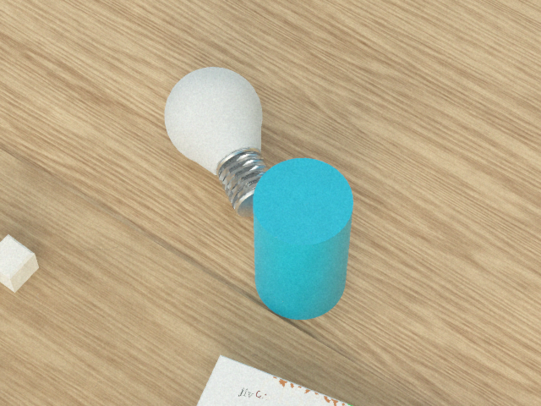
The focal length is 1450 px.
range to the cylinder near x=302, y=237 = 26 inches
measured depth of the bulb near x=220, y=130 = 29 inches
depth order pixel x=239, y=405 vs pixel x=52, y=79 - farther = Pixel x=52, y=79
